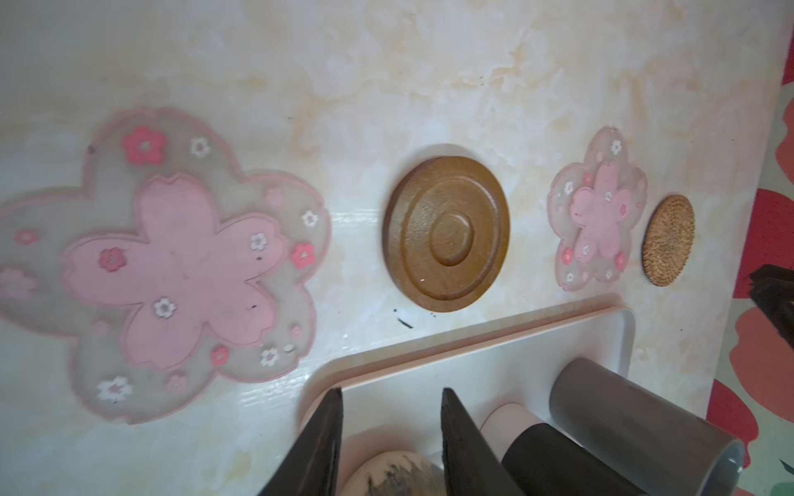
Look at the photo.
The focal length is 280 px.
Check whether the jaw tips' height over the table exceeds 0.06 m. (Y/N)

Y

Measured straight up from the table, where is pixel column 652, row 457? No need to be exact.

0.09 m

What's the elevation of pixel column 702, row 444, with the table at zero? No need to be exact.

0.11 m

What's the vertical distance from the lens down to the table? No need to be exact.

0.18 m

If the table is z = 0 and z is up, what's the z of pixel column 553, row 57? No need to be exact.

0.00 m

